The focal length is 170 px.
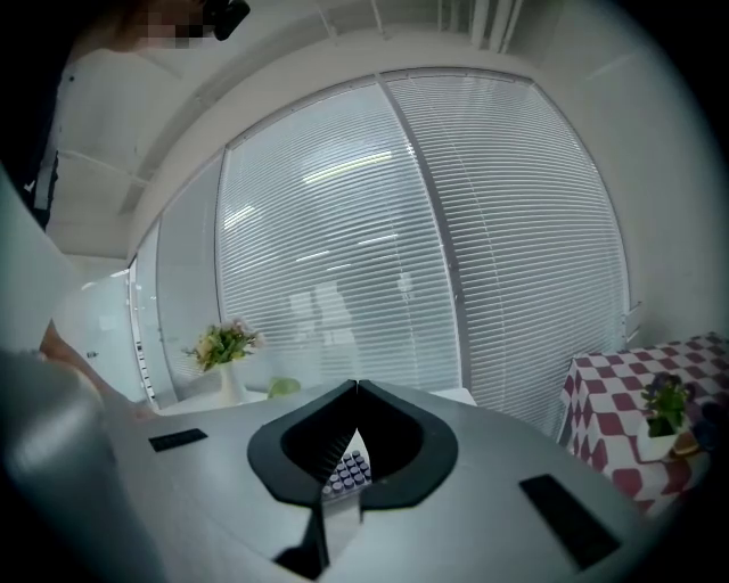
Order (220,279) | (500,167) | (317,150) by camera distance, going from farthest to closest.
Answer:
(220,279) → (317,150) → (500,167)

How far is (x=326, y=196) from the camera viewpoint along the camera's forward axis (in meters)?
0.592

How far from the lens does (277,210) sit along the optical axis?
63.8 centimetres

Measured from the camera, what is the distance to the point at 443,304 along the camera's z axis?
535mm

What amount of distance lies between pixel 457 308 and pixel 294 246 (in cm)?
63.0

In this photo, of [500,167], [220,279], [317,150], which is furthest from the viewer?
[220,279]

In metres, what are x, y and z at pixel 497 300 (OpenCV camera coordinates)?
(0.440, 0.023, 0.493)

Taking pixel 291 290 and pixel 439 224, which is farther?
pixel 291 290

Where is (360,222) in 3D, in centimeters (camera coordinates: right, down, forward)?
(-1.8, -24.6, 57.3)

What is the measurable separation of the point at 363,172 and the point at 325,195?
16.8cm

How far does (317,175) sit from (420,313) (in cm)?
65.6

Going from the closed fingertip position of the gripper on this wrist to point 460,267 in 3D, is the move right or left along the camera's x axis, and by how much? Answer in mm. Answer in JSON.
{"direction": "right", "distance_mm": 316}

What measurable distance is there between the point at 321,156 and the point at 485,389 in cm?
111.2

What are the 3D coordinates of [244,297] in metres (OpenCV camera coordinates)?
(-0.559, 0.021, 0.698)

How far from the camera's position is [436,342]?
546mm

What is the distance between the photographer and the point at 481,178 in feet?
1.554

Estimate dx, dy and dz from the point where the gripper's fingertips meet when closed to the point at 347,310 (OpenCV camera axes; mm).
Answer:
(-55, 8, 495)

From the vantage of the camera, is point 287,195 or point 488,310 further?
point 287,195

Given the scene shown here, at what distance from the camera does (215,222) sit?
2.342ft

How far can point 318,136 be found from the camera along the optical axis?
1.913 ft

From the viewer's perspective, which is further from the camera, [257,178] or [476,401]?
[257,178]

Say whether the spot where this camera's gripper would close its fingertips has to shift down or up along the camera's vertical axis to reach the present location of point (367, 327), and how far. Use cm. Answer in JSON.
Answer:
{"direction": "down", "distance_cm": 6.7}

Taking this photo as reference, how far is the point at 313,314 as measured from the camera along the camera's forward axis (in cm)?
62.8

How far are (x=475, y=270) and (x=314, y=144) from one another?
0.816 meters

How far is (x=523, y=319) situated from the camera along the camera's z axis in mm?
474

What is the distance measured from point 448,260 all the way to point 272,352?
0.784m

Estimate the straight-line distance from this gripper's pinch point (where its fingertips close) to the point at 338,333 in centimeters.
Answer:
52.3
